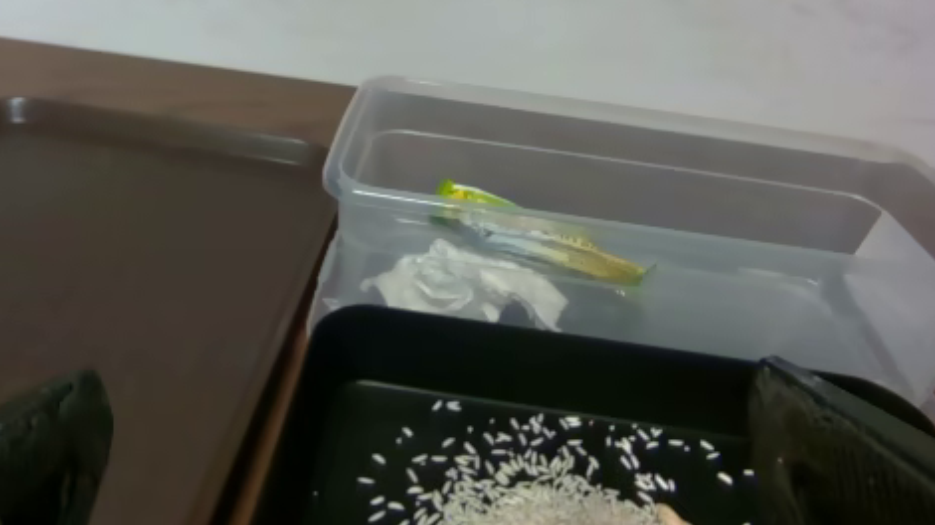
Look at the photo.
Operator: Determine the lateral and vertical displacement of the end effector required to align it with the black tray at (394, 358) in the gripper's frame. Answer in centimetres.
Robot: 1 centimetre to the left, 13 centimetres down
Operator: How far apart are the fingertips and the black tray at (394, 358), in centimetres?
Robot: about 22 centimetres
